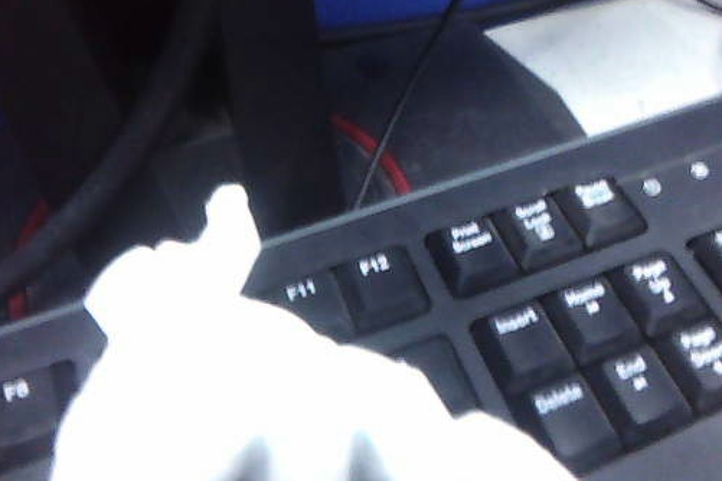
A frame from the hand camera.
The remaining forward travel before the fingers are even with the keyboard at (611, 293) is 5.3 centimeters.
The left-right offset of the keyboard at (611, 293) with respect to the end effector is 6.3 centimeters right.
